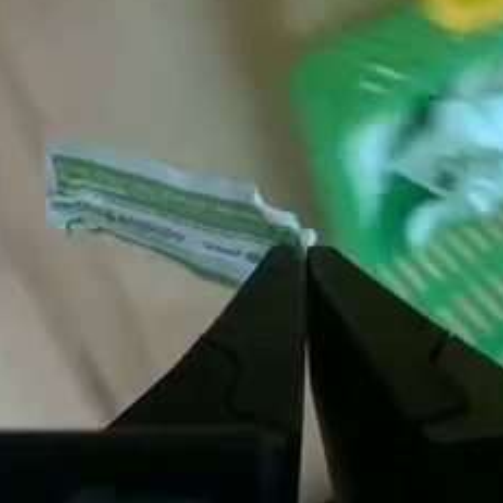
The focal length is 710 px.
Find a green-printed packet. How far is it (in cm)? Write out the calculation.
Location: (203, 221)
Edge pixels: (165, 254), (187, 174)
Size in the image = sqrt((187 - 165)^2 + (254 - 174)^2) = 83 px
True size: about 1.4 cm
Depth = focal length * true size / size in the image = 710 * 1.4 / 83 = 12.0 cm
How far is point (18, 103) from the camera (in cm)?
18.4
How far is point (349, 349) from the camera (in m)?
0.077
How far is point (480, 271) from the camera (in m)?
0.246
